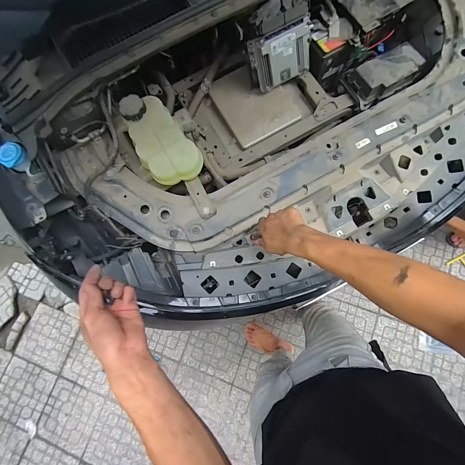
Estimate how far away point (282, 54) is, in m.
0.747
